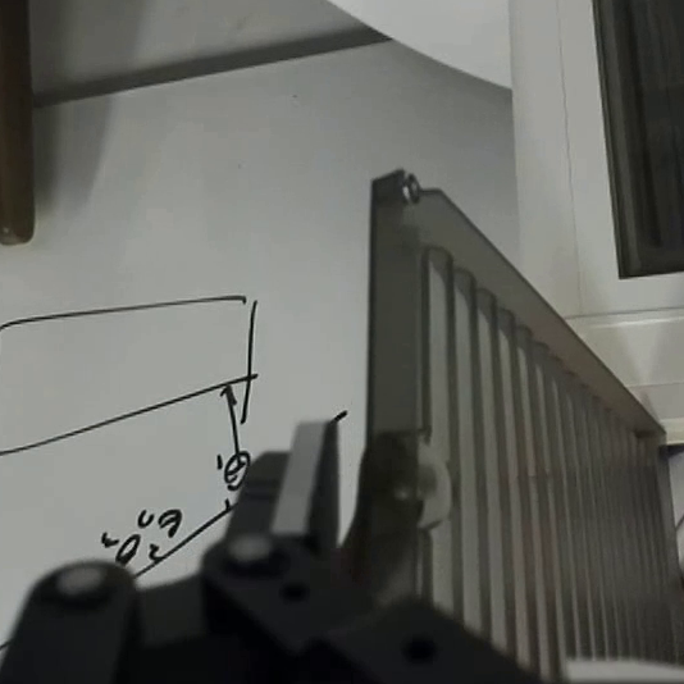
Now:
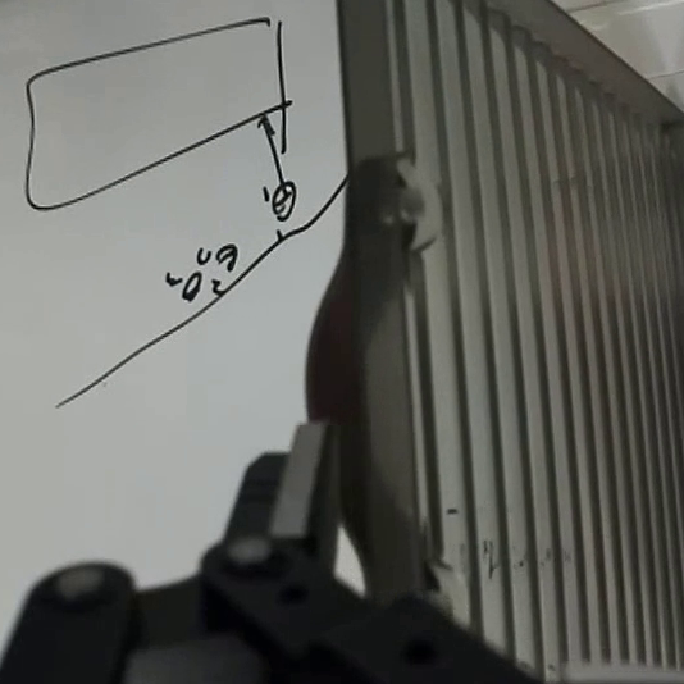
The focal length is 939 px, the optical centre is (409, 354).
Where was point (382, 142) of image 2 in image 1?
[403, 418]
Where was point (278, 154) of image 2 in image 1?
[237, 424]
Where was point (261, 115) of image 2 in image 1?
[225, 385]
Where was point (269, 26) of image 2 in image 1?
[244, 304]
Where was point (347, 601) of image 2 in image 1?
on the gripper
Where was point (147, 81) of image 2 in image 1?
[118, 341]
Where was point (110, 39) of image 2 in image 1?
[88, 299]
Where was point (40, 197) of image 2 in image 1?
out of view
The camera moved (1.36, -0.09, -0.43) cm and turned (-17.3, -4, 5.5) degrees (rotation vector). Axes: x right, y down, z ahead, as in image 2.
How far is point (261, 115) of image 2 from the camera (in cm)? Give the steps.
In image 1: (225, 385)
Lens distortion: small
With the camera's turn undone = (225, 385) rotated by (17.3, 4, -5.5) degrees = (278, 112)
Disparity in x = 278 − 261 = 17 px
Pixels from centre = 278 − 409 = -131 px
Depth = (focal length × move right − pixels from centre × move ahead) ÷ disparity = (939 × 1.36 − (-131) × (-0.43)) ÷ 17 = (1277.04 − 56.33) ÷ 17 = 1220.71 ÷ 17 = 71.8 cm
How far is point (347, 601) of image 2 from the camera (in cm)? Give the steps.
In image 1: it moves with the camera, so can't triangulate
Depth by eye ≈ 10.5 cm
